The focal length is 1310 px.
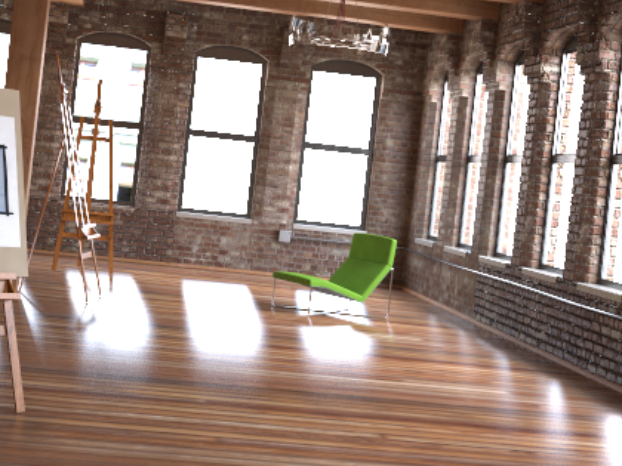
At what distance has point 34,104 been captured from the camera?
450 inches

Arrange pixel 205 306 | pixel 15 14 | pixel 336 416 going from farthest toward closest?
pixel 205 306 > pixel 15 14 > pixel 336 416

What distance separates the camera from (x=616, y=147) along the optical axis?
1049 centimetres

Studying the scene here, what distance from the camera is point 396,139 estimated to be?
1681cm

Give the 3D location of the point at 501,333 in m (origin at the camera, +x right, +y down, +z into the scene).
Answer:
(1.79, 0.94, 12.41)

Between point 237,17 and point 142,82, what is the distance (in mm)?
1455

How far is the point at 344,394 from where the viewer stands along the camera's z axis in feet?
26.3

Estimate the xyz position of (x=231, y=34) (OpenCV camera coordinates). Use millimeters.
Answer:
(-998, -2500, 16406)

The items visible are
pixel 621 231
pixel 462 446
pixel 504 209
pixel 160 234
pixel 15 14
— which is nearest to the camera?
pixel 462 446

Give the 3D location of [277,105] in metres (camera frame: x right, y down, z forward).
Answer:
(-0.42, -1.62, 16.57)

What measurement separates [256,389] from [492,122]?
6.45 m

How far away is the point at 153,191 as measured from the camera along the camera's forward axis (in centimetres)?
1642

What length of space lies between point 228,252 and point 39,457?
11.1 meters

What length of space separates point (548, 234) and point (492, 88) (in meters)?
2.31

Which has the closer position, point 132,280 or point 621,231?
point 621,231

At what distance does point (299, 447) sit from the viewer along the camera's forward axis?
630 centimetres

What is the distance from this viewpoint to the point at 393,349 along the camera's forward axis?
10.5m

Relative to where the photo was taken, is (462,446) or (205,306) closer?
(462,446)

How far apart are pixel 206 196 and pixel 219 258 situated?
0.81 metres

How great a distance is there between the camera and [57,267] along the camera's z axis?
47.7ft

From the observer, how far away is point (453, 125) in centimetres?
1507

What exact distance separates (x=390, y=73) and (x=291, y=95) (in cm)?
131

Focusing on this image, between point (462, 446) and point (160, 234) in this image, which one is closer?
point (462, 446)
